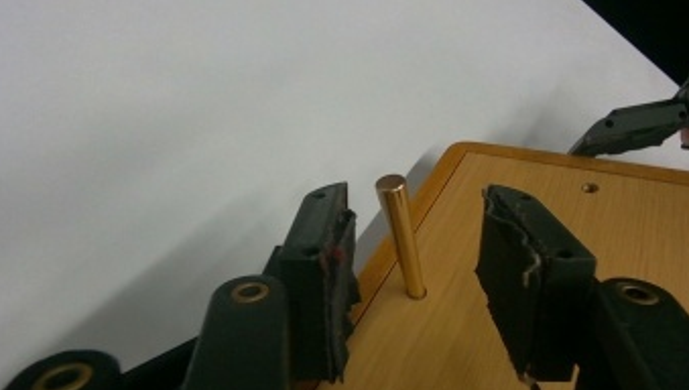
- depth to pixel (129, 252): 13.2 cm
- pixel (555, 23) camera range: 34.3 cm
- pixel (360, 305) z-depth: 12.1 cm
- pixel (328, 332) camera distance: 7.5 cm
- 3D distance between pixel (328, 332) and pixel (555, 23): 35.6 cm
